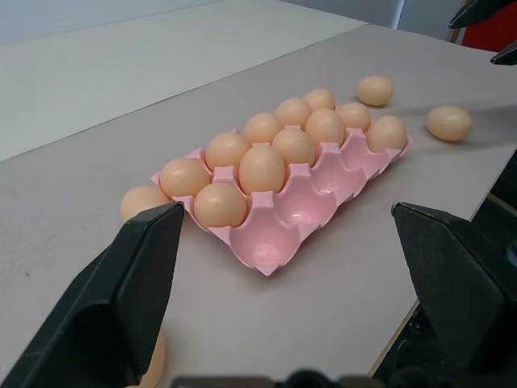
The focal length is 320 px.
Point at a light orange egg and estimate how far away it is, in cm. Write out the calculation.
Position in the image: (324, 127)
Endpoints: (305, 126), (343, 126)
Span in the image = 343 − 305 = 38 px
True span ≈ 3.6 cm
Distance from the camera = focal length × true span / span in the image = 320 × 3.6 / 38 = 30.3 cm
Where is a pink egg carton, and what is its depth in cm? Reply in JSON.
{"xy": [283, 218], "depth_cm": 24.4}
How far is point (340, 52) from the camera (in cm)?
58.5
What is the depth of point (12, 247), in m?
0.240
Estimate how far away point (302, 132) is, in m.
0.281
